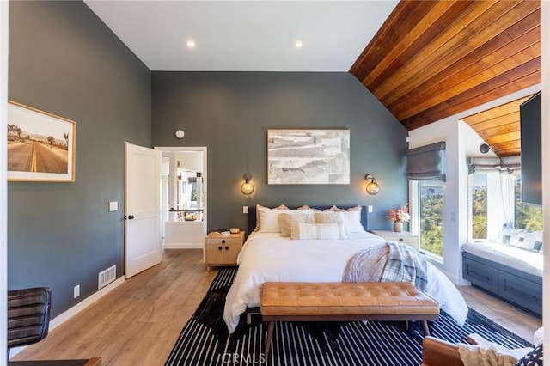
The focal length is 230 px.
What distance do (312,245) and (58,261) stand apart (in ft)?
9.19

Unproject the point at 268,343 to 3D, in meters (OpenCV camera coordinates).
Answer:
(-0.05, 1.36, 1.96)

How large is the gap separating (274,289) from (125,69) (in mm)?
3972

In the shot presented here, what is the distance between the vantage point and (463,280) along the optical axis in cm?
338

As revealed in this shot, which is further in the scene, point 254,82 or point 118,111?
point 254,82

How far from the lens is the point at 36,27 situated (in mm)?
2219

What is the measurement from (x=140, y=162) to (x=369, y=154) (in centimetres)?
417

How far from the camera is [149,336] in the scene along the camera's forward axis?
7.36 feet

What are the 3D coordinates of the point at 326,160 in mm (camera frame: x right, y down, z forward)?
(974, -434, 4406)

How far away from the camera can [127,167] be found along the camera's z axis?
3.62m

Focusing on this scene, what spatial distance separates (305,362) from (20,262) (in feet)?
8.65

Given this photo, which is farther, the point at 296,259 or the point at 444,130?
the point at 444,130

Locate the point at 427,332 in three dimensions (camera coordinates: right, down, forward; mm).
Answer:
(1297, 1267, 1967)

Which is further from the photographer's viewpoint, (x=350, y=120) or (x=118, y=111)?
(x=350, y=120)

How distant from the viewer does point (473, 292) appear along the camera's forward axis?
3145mm

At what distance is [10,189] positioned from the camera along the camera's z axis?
6.44 feet

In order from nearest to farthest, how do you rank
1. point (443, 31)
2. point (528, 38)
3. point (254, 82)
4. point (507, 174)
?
point (528, 38) < point (443, 31) < point (507, 174) < point (254, 82)

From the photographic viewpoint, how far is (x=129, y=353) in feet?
6.64

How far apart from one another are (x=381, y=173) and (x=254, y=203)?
2.54 m

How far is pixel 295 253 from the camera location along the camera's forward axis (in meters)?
2.66

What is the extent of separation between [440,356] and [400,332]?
1.19 meters

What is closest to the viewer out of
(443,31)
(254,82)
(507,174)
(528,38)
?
(528,38)

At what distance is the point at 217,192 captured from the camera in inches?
174
